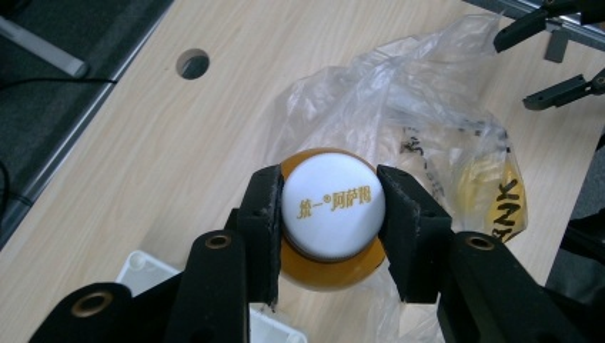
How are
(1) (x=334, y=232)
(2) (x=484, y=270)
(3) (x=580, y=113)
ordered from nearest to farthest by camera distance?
1. (2) (x=484, y=270)
2. (1) (x=334, y=232)
3. (3) (x=580, y=113)

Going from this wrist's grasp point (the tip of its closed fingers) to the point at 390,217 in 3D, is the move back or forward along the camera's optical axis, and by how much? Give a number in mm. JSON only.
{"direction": "back", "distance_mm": 24}

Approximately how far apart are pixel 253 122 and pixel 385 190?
340mm

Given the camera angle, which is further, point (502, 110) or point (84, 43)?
point (84, 43)

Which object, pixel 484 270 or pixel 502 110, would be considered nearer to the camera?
pixel 484 270

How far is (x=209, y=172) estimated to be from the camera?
0.402 meters

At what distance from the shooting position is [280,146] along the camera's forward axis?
35.7 centimetres

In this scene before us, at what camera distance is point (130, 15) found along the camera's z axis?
4.352 ft

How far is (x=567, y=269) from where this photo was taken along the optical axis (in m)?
0.421

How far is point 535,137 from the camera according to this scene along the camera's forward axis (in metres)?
0.379

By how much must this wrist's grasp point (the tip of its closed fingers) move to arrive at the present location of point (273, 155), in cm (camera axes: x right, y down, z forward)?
(-4.4, -2.7, 24.7)

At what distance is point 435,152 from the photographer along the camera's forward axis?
364 mm

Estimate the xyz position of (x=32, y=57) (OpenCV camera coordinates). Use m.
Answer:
(-1.152, -0.485, 1.310)

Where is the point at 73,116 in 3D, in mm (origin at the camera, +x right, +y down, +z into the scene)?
(-924, -223, 1238)

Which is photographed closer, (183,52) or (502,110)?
(502,110)

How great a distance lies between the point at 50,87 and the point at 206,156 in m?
1.301

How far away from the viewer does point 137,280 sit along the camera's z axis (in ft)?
1.063

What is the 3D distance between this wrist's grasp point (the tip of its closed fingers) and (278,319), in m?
0.275

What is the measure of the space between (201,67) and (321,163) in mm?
412

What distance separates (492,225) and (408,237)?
29.1cm

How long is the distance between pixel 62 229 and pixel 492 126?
1.759 ft

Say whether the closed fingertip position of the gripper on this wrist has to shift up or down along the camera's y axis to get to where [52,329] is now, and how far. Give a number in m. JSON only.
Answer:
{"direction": "down", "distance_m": 0.018}

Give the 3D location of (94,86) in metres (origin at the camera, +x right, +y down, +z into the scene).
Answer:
(-0.853, -0.350, 1.261)

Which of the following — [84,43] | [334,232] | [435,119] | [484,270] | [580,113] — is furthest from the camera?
[84,43]

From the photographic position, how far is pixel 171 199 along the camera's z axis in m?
0.398

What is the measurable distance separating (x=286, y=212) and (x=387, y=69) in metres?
0.289

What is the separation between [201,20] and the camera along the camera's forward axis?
1.495 feet
